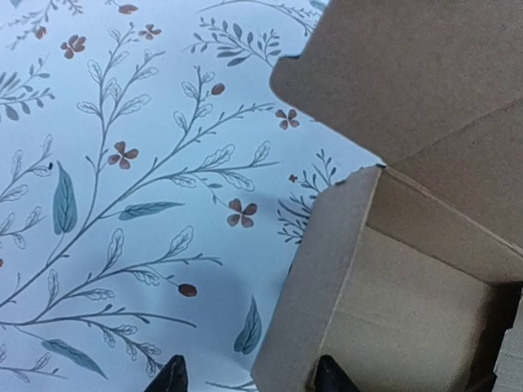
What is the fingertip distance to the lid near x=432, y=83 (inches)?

3.8

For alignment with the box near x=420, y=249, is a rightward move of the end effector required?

yep

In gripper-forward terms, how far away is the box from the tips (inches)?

2.5

